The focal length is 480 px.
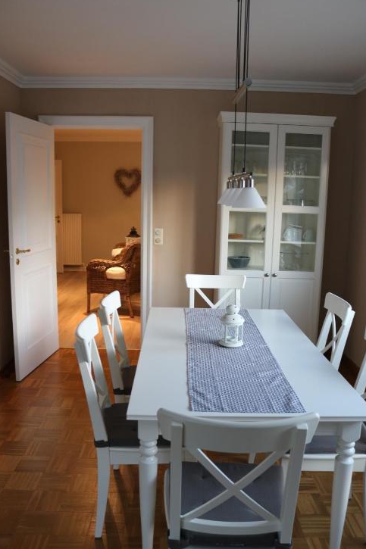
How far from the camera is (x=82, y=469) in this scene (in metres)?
2.55

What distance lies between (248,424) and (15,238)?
2766 mm

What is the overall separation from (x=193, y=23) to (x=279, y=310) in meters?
1.85

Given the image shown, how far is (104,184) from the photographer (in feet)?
28.8

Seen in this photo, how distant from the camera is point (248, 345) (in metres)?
2.38

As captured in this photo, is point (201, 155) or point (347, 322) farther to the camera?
point (201, 155)

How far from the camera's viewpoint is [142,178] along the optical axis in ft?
13.7

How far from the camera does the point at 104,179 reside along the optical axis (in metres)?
8.76

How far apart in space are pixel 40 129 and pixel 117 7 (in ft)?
5.01

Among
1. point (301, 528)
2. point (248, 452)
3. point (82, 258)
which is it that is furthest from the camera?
point (82, 258)

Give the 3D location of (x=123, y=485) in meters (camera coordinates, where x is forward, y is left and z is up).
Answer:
(2.43, 0.30, -1.08)

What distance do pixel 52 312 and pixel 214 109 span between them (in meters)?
2.27

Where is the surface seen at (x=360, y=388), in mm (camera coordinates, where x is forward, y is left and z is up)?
(2198, -819, -529)

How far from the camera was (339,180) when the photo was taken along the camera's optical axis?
4.23m

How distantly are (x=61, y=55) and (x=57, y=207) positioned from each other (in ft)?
17.8

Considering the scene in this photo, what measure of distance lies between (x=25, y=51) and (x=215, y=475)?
319 cm

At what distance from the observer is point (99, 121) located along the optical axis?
13.6 ft

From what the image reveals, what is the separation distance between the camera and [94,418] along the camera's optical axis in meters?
1.90

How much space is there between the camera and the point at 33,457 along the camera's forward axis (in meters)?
2.65

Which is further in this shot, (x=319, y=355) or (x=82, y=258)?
(x=82, y=258)

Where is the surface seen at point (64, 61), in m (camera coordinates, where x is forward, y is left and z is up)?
(3.60, 0.90, 1.61)

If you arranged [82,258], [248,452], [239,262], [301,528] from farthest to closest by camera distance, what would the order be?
[82,258] > [239,262] > [301,528] > [248,452]

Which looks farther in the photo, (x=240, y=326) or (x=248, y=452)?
(x=240, y=326)
